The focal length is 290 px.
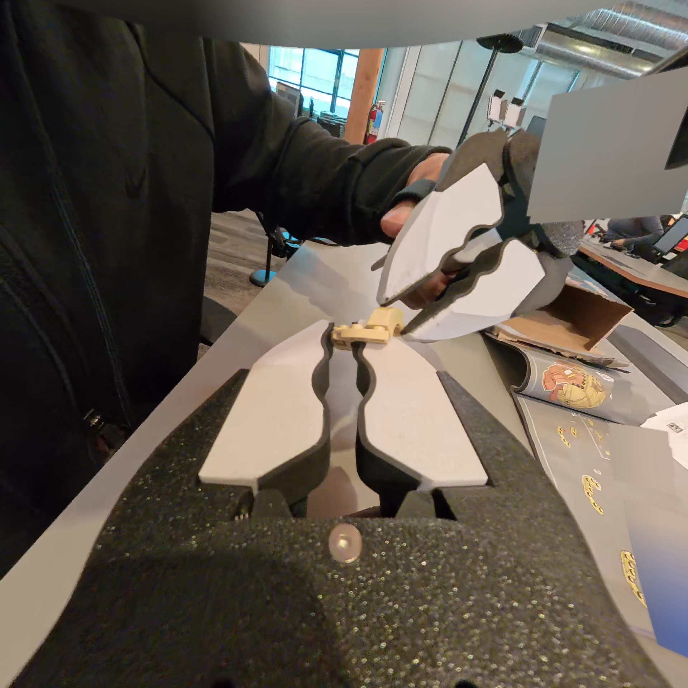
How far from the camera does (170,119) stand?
0.206 meters

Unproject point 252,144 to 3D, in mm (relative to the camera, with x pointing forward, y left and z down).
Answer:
(320, 101, -221)

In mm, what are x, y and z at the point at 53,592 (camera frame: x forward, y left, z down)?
(126, 127, 109)

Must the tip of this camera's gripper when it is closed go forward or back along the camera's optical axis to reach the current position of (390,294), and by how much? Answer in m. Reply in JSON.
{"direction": "back", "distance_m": 0.030}

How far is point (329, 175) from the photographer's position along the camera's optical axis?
31.0 centimetres

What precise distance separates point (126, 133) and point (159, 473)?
21.2 centimetres

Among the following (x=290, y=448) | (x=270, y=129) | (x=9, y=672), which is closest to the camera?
(x=290, y=448)

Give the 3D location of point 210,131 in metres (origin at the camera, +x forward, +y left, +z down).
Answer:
(0.258, 0.119, -0.190)

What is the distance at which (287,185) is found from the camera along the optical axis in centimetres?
33.8

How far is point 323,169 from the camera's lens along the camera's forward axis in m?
0.314

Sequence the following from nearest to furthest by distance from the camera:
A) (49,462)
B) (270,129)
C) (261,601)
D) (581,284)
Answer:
(261,601)
(49,462)
(270,129)
(581,284)

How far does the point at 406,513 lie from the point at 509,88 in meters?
7.163

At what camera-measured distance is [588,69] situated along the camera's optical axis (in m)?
4.613

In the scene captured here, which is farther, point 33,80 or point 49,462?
point 49,462

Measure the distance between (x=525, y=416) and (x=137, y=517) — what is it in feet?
1.041

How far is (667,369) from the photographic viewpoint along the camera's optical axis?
461 millimetres

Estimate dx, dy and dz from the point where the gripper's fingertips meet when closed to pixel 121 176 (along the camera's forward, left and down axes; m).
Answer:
(0.037, 0.139, -0.096)

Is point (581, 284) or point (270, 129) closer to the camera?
point (270, 129)

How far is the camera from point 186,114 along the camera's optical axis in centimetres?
21.7

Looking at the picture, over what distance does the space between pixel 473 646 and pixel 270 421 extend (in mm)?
56

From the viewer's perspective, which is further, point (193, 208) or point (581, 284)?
point (581, 284)

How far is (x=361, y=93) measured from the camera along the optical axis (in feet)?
7.973

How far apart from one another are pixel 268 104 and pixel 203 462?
1.242 ft

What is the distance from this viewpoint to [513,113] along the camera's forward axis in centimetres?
374.5

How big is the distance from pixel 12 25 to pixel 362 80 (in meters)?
3.063

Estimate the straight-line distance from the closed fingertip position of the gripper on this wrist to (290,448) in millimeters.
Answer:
83

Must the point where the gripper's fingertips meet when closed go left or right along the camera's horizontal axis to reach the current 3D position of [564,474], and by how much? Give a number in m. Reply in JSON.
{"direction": "right", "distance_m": 0.183}
